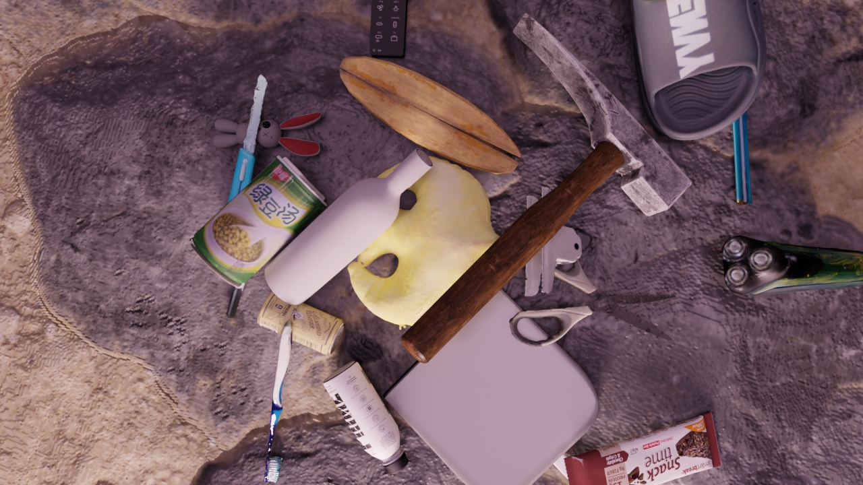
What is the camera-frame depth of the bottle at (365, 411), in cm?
62.0
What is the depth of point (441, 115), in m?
0.58
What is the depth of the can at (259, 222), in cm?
59.8
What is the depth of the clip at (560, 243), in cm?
58.9
